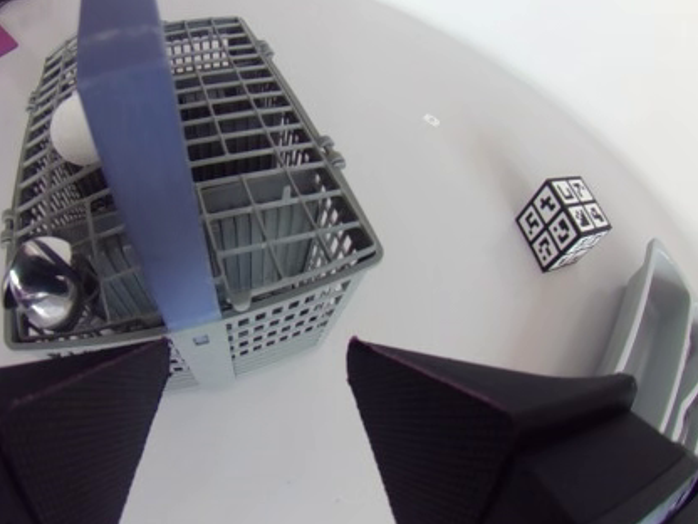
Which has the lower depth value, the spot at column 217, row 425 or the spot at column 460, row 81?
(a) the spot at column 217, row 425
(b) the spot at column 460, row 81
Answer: (a) the spot at column 217, row 425
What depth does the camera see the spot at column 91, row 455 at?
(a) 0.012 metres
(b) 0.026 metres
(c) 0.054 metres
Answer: (c) 0.054 metres
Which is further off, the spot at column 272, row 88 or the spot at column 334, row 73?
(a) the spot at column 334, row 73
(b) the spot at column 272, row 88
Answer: (a) the spot at column 334, row 73
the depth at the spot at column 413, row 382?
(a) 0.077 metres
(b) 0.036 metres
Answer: (a) 0.077 metres
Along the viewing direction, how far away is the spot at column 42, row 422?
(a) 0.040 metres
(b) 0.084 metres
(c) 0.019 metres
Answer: (a) 0.040 metres
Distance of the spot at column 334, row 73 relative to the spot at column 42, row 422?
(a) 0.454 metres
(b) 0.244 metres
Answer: (a) 0.454 metres
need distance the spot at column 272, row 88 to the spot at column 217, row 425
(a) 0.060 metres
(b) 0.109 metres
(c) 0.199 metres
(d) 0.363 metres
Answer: (c) 0.199 metres
